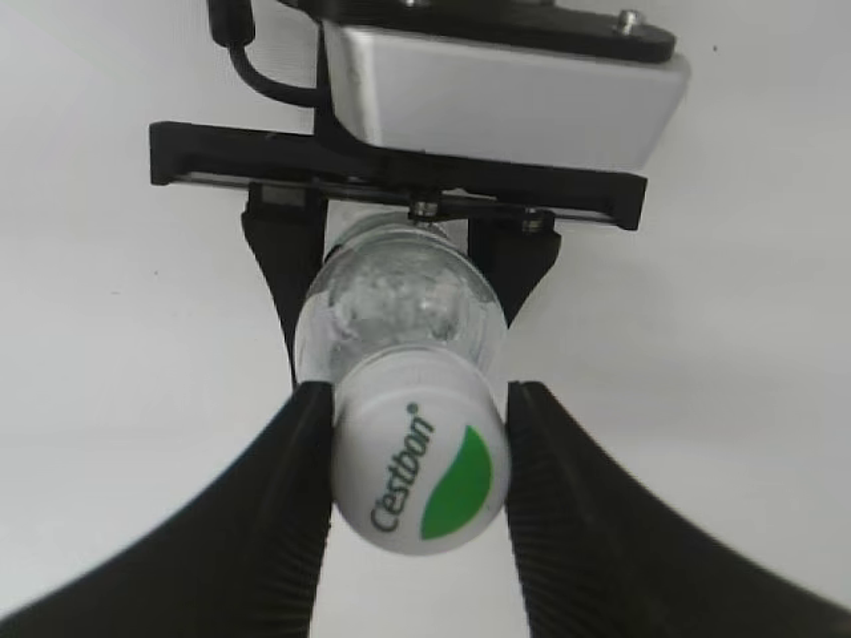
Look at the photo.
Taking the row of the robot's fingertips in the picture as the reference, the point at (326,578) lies below it.
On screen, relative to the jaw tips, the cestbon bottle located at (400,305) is higher.
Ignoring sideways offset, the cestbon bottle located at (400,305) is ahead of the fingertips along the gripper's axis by 3.9 centimetres.
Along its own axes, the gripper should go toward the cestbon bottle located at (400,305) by 0.4 centimetres left and 0.7 centimetres up.
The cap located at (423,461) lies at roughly 9.8 centimetres from the camera.
